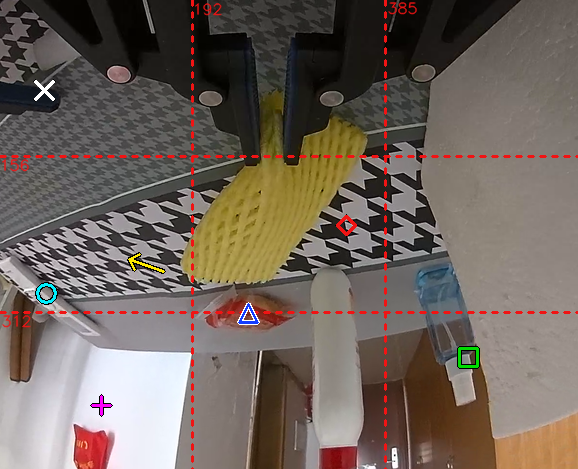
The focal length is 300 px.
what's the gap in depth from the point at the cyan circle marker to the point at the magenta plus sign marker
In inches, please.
31.7

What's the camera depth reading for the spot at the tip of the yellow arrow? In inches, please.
9.9

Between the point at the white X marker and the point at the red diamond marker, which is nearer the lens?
point at the white X marker

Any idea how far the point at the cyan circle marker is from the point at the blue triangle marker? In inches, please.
11.1

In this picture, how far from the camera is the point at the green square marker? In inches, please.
7.8

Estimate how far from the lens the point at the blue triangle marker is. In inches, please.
10.9

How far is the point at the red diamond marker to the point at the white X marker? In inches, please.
9.0

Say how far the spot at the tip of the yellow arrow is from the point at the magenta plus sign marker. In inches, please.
56.4

